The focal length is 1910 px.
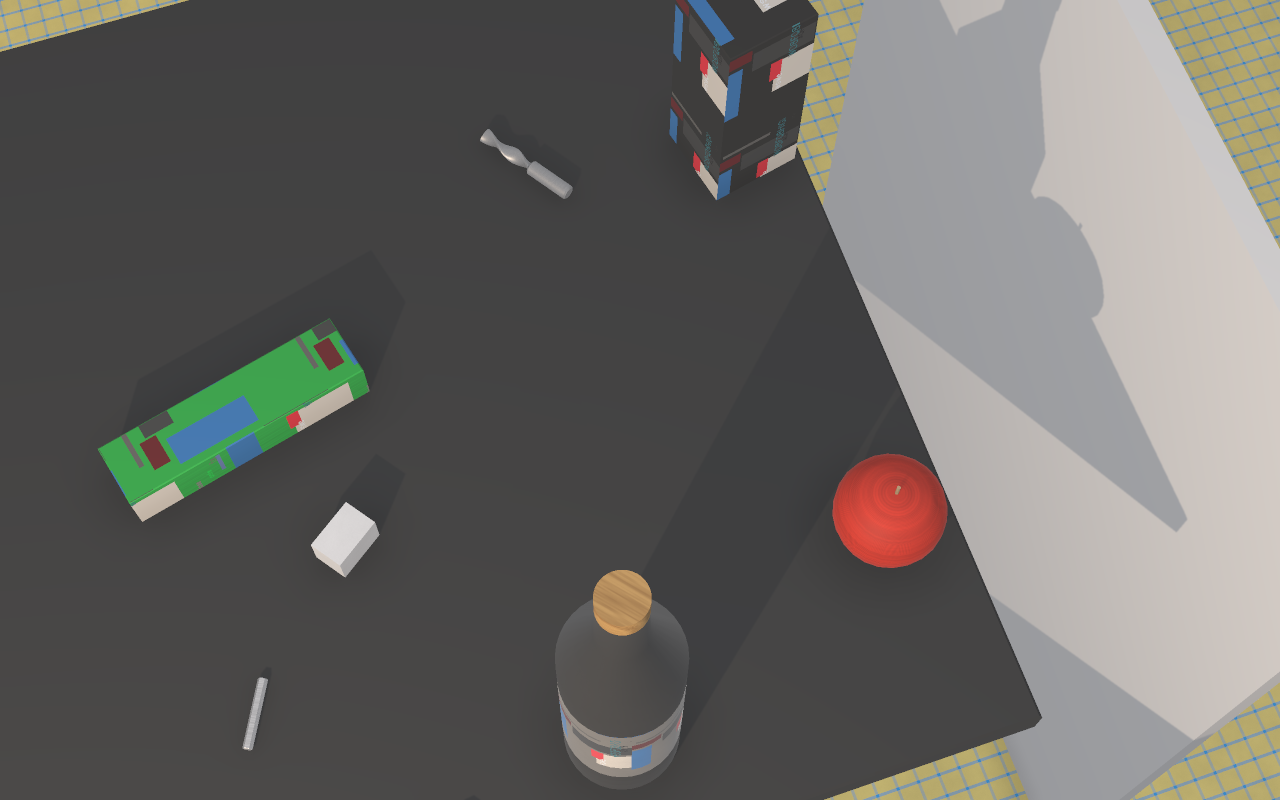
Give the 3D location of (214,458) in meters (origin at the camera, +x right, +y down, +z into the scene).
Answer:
(-0.287, 0.039, 1.284)

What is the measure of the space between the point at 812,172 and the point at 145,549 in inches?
51.64

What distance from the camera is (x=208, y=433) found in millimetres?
1286

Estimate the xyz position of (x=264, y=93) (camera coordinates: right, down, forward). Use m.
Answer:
(-0.282, -0.230, 1.433)

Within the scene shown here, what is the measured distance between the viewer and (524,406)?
52.63 inches

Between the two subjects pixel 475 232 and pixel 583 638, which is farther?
pixel 475 232

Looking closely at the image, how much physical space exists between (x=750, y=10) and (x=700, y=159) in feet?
0.55

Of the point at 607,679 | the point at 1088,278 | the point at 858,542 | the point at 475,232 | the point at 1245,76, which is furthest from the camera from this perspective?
the point at 1245,76

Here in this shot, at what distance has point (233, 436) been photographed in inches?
50.61

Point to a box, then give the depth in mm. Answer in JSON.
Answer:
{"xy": [739, 86], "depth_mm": 1267}

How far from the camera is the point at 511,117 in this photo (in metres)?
1.43

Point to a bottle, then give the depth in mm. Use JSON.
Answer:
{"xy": [621, 683], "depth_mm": 1037}

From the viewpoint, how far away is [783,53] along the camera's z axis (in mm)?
1262

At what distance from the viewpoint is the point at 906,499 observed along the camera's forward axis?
4.064 feet

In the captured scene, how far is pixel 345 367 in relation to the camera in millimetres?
1306

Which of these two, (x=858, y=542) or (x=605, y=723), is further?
(x=858, y=542)

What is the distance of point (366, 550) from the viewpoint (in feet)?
4.25

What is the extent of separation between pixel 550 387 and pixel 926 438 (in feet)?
2.69

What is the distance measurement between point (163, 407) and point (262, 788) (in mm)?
281
